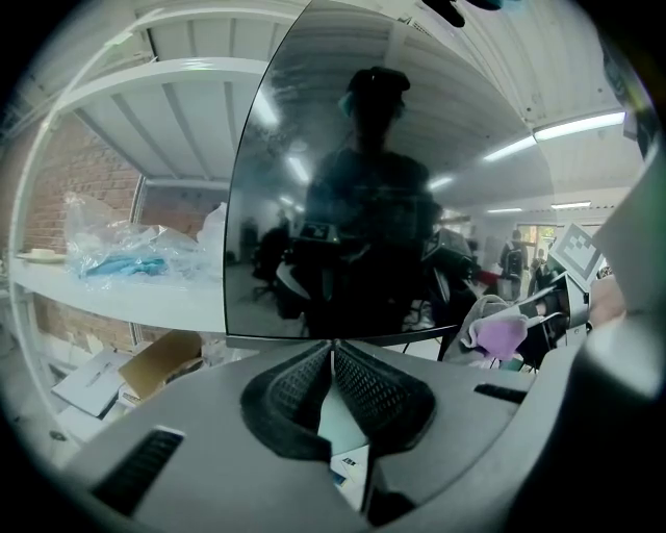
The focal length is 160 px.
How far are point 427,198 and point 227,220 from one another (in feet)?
0.67

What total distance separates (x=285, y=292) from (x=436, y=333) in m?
0.20

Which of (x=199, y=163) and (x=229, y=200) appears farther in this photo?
(x=199, y=163)

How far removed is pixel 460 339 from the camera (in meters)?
0.17

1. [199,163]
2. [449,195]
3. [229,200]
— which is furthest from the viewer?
[199,163]

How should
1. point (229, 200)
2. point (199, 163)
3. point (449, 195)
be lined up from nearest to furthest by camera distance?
point (229, 200) < point (449, 195) < point (199, 163)

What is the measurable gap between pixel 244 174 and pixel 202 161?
0.67m

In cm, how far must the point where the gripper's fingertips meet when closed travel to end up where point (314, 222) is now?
9.8

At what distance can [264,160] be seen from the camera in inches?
4.67

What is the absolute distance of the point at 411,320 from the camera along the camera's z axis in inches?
6.50

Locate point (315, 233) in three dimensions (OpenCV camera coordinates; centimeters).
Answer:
(-1.4, -2.7, 14.1)

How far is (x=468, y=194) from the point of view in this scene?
6.45 inches

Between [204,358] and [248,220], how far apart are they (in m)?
0.50

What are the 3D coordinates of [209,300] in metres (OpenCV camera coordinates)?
(-0.146, 0.045, 0.158)

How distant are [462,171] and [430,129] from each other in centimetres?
7.0

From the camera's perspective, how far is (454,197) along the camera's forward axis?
0.16 metres

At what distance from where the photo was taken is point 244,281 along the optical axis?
12.7cm

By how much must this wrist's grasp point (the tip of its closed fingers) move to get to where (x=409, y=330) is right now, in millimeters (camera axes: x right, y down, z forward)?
(85, 27, 57)

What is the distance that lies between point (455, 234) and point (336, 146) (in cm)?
17.1

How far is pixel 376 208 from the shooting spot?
146 millimetres

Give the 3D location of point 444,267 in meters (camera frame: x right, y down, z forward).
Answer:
(0.137, 0.005, 0.167)

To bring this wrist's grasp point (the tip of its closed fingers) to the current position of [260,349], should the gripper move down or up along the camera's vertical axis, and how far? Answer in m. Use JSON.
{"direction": "down", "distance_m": 0.033}

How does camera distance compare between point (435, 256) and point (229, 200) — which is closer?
point (229, 200)

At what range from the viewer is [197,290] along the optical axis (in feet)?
0.51

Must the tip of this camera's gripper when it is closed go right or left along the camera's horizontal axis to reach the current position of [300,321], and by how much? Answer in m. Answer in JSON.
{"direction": "left", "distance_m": 0.038}

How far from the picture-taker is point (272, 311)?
0.14 meters

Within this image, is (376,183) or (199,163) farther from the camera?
(199,163)
